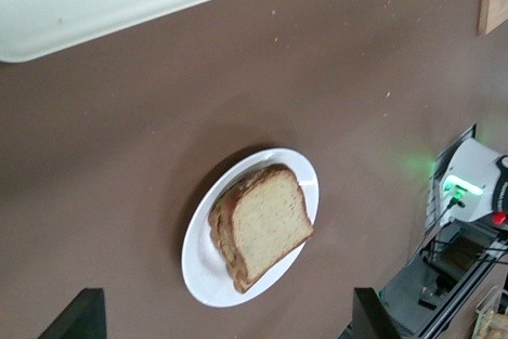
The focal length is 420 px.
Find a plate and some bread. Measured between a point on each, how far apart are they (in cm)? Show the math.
Plate: at (204, 269), depth ≈ 52.8 cm
Bread: at (259, 222), depth ≈ 49.6 cm
Offset across the image ≈ 9.5 cm
Depth offset = 52.8 − 49.6 = 3.2 cm
Total distance = √(offset across the image² + depth offset²) = √(9.5² + 3.2²) = 10.0 cm
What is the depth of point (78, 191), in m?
0.397
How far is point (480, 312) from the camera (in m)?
1.671
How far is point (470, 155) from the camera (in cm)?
92.9
